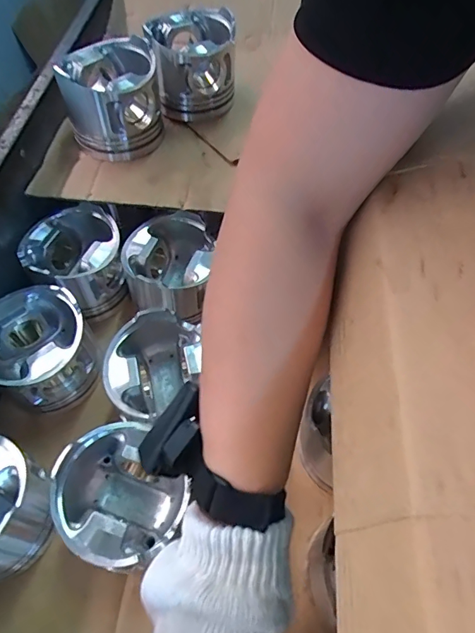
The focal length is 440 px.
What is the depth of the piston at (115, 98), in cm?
54.1
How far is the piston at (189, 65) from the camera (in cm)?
58.3
